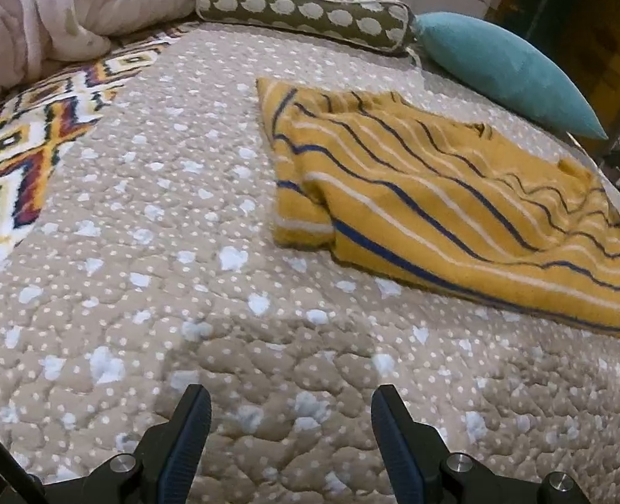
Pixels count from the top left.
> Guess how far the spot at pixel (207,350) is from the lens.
157 mm.
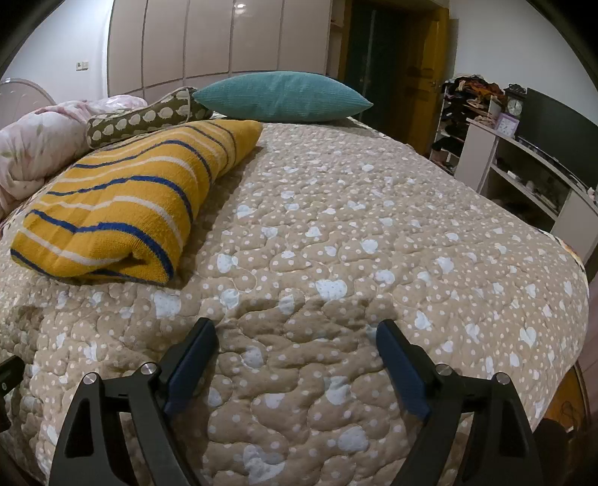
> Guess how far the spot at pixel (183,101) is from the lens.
460 mm.
